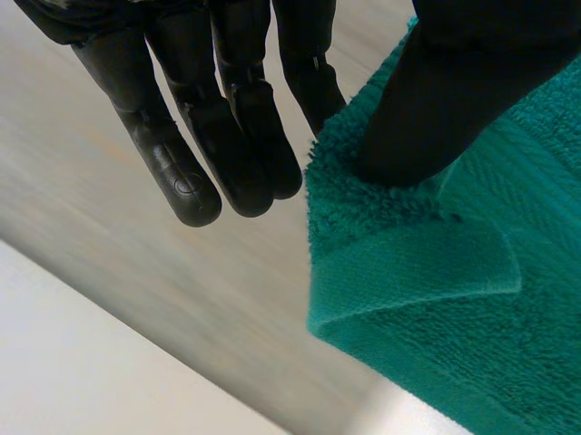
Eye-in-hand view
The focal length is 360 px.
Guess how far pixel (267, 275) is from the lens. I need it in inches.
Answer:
roughly 22.7 in
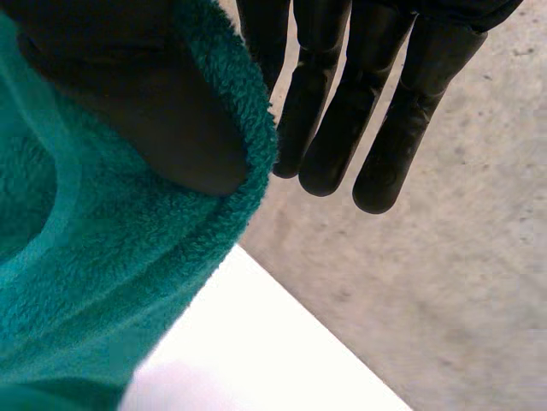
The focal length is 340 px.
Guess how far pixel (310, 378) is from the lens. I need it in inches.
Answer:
roughly 20.9 in
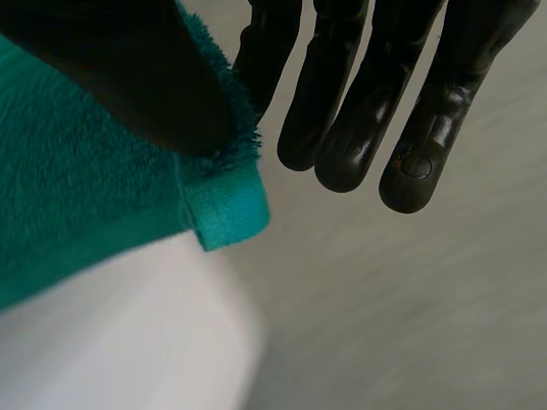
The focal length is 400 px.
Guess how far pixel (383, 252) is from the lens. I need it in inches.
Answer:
roughly 21.6 in
